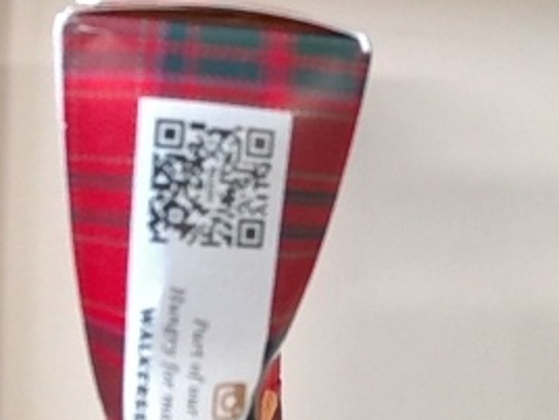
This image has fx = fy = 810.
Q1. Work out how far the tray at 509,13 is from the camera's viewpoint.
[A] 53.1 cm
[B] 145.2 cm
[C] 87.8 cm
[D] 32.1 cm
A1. [D]

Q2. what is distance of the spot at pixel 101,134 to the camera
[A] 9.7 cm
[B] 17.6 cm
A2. [A]

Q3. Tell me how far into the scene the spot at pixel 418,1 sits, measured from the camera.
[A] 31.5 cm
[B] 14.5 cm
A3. [A]

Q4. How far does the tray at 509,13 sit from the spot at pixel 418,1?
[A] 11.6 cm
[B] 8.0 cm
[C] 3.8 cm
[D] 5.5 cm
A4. [C]

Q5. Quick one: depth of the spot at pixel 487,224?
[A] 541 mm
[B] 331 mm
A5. [B]

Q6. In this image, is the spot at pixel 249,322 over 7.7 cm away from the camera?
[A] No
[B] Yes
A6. [B]

